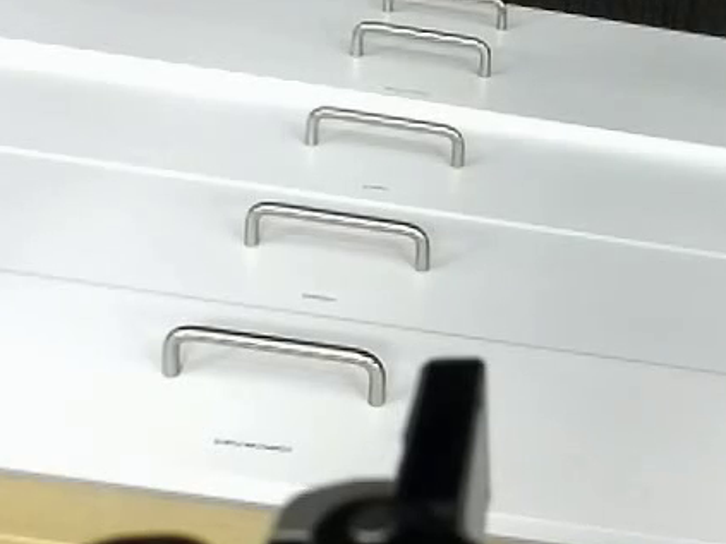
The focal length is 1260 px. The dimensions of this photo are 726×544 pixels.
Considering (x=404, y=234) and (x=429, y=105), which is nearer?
(x=404, y=234)

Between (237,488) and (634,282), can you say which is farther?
(634,282)

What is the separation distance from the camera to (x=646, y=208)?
854 mm

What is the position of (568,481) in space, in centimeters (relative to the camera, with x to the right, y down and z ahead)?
(9.8, 10.0, 59.0)

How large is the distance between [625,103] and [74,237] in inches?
18.16

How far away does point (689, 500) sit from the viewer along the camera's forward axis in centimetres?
58.0

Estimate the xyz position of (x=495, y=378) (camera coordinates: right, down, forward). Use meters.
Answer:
(0.070, 0.056, 0.661)

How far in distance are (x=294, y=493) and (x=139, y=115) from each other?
1.394 feet

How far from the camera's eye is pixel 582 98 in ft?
3.30

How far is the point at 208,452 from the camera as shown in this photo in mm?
596

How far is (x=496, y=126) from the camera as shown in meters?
0.95

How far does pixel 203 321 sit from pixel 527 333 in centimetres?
17.4

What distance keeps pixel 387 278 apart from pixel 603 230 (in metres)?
0.16

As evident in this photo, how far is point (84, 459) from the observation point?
589 millimetres

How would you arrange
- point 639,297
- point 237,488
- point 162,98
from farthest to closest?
point 162,98
point 639,297
point 237,488

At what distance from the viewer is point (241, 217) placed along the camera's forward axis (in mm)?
802

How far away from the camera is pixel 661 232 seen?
32.45 inches

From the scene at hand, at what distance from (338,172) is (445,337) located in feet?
0.69

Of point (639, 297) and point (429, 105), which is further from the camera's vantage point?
point (429, 105)

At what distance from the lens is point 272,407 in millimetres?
627

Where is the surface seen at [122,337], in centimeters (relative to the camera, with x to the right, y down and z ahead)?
(-11.9, 3.3, 67.5)

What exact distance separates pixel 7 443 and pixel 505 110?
1.633 ft

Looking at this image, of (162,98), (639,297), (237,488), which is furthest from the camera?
(162,98)
